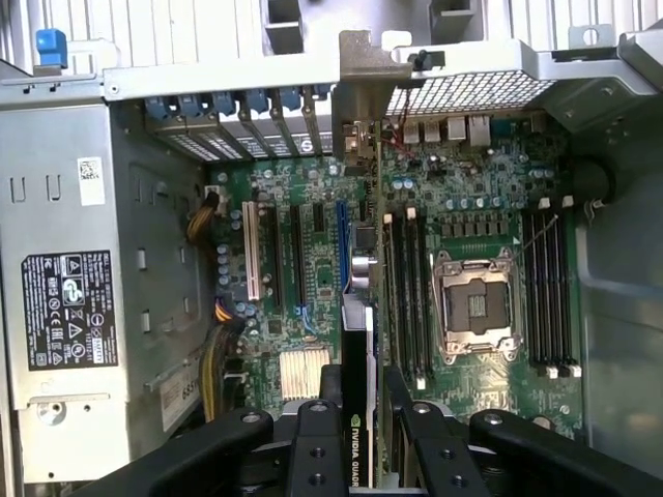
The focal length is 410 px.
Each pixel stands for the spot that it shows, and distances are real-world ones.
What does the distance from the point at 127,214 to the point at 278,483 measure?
0.19 meters

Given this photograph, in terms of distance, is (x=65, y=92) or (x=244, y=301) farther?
(x=244, y=301)

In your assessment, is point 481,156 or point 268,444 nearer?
point 268,444

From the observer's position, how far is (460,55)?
21.3 cm

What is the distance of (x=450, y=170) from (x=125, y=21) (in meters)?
0.34

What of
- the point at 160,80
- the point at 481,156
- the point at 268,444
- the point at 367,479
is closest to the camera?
the point at 268,444

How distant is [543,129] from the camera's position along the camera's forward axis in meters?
0.34

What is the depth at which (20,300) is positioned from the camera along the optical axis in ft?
0.74

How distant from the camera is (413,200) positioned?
36.1 cm

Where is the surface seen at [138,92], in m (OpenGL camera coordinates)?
(-0.103, 0.085, -0.216)

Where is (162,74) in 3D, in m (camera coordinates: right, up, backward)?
(-0.090, 0.095, -0.216)

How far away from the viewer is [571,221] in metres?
0.36

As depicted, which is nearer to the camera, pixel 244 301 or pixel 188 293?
pixel 188 293

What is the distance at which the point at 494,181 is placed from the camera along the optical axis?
361 millimetres

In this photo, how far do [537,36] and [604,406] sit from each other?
1.096 ft

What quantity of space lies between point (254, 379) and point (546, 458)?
1.012 feet

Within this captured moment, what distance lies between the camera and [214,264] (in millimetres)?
364

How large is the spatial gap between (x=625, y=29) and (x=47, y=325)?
20.43 inches

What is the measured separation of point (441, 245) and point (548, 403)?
17.2cm

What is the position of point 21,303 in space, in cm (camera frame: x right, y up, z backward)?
(-17.2, -2.8, -22.4)

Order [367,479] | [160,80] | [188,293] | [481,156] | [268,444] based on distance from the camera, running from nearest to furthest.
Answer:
[268,444] → [367,479] → [160,80] → [188,293] → [481,156]

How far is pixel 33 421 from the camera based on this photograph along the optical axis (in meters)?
0.23

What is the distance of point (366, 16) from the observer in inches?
14.84
